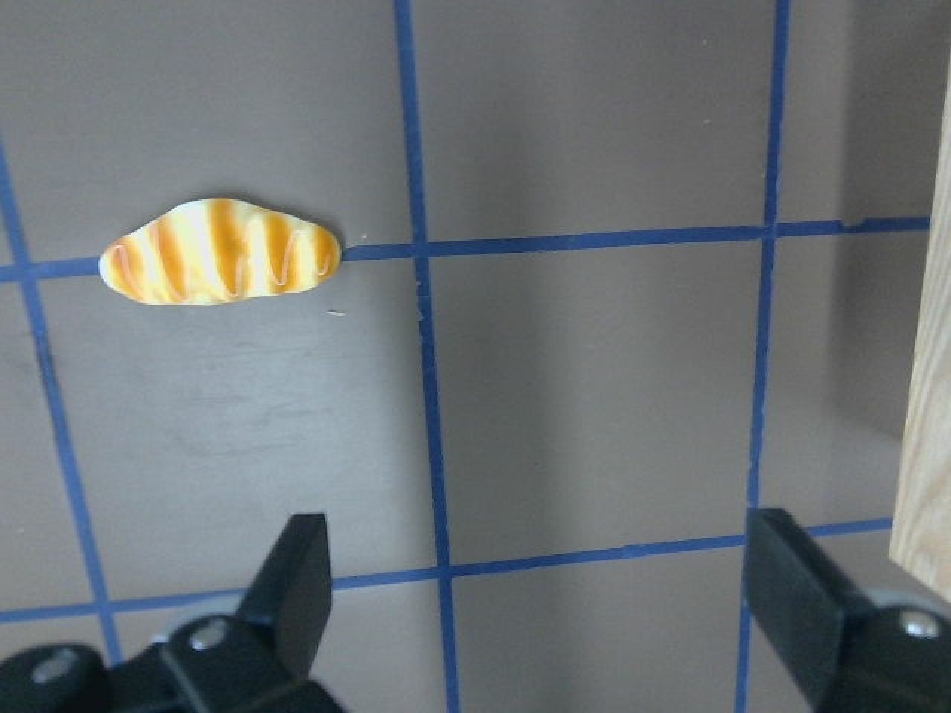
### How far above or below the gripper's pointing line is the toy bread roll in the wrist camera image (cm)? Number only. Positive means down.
-4.5

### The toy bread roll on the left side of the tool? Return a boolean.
True

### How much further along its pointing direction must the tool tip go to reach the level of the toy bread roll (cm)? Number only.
27.1

